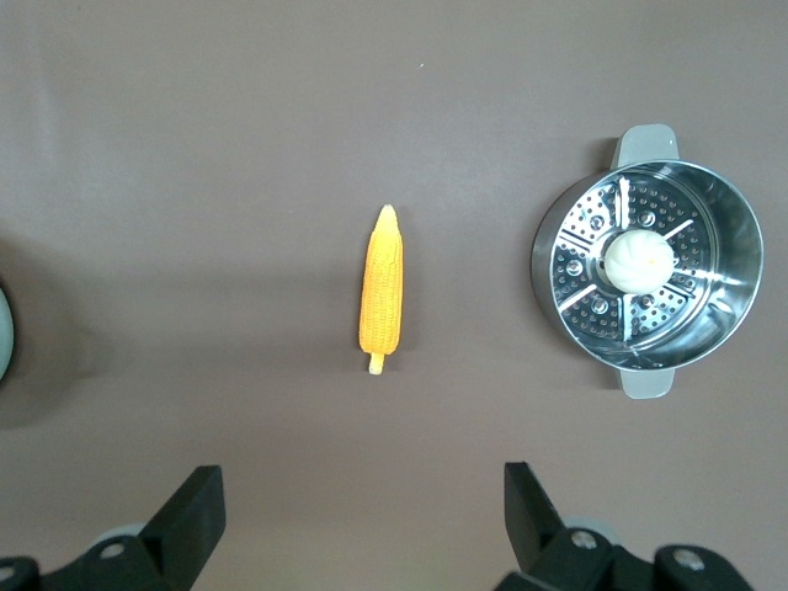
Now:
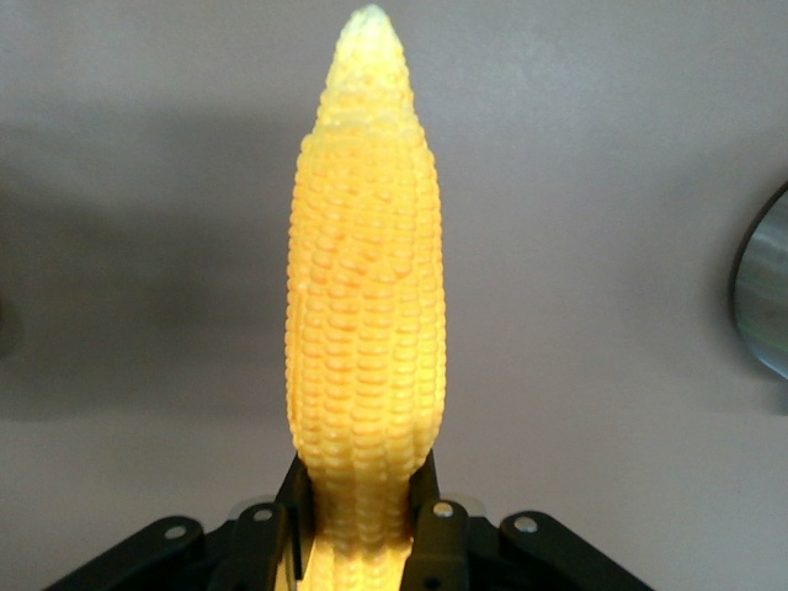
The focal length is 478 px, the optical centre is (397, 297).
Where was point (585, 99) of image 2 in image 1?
[394, 167]
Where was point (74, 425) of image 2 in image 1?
[68, 425]
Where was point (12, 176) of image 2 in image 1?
[40, 247]
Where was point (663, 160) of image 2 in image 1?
[456, 201]
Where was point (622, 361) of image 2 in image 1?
[464, 349]
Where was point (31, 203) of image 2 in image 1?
[50, 263]
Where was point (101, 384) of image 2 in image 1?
[89, 390]
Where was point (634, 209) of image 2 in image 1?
[445, 235]
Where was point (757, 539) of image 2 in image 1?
[624, 506]
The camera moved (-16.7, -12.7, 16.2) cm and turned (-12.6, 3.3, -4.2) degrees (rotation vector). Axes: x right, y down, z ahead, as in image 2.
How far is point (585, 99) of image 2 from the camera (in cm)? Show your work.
Same point in image 1: (394, 167)
Lens distortion: small
With the camera's turn undone = (394, 167) rotated by (12.6, -3.3, 4.2) degrees = (379, 44)
Disparity in x = 379 - 585 = -206 px
Pixels from centre = 379 - 397 = -18 px
Depth = (focal length * move right - pixels from centre * move ahead) / disparity = (478 * (-16.7) - (-18) * 16.2) / (-206) = (-7982.6 - (-291.6)) / (-206) = -7691 / (-206) = 37.3 cm
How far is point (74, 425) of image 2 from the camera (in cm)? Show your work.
Same point in image 1: (68, 425)
Lens distortion: small
With the camera's turn undone = (68, 425) rotated by (12.6, -3.3, 4.2) degrees = (31, 295)
Disparity in y = 295 - 425 = -130 px
Pixels from centre = 295 - 297 = -2 px
Depth = (focal length * move down - pixels from centre * move ahead) / disparity = (478 * (-12.7) - (-2) * 16.2) / (-130) = (-6070.6 - (-32.4)) / (-130) = -6038.2 / (-130) = 46.4 cm
